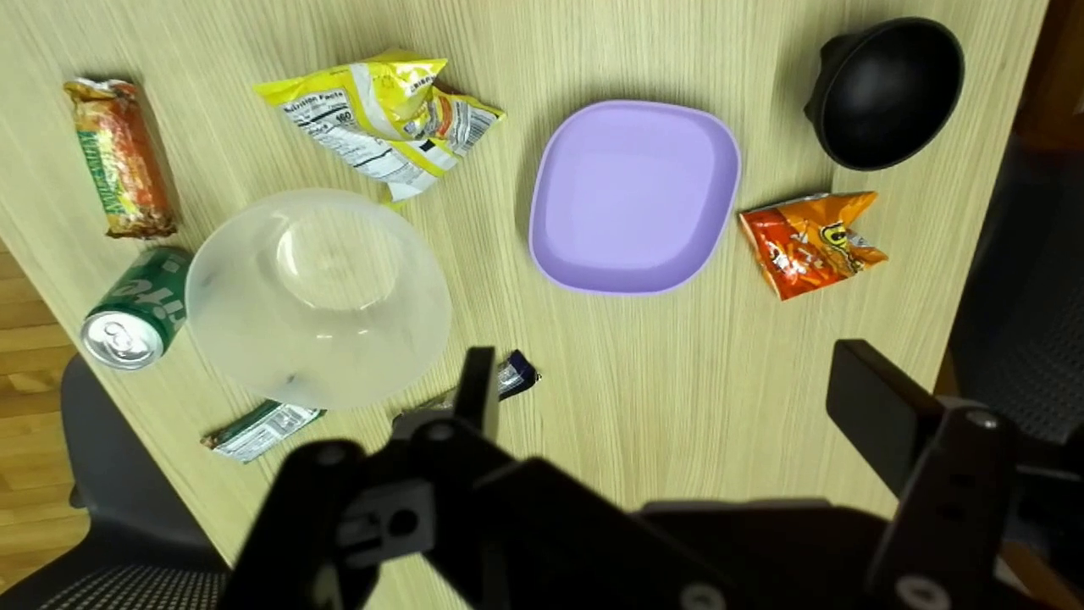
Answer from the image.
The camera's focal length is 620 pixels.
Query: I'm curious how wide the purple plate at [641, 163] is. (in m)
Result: 0.182
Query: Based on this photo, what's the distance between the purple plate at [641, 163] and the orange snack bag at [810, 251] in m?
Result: 0.189
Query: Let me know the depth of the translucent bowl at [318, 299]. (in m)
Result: 0.581
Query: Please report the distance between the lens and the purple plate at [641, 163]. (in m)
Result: 0.560
